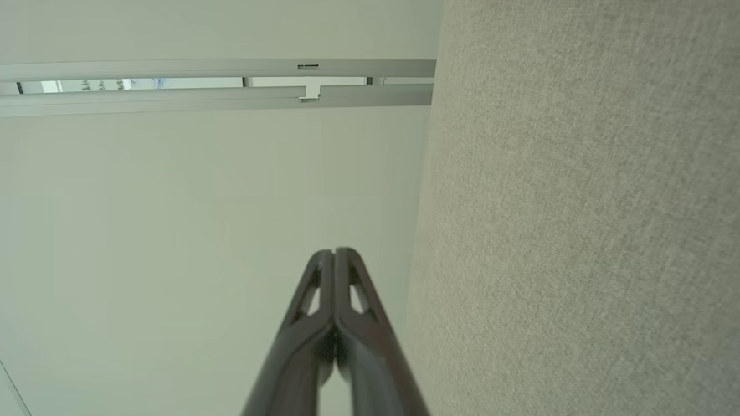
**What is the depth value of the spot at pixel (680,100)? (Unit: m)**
About 0.154 metres

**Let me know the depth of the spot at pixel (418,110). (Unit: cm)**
About 77.0 centimetres

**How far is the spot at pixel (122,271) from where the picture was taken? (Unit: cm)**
About 78.2 centimetres

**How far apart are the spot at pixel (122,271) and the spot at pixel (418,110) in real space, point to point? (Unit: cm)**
About 66.2 centimetres

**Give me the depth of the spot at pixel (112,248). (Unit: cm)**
About 75.6 centimetres

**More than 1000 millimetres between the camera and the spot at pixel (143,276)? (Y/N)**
N

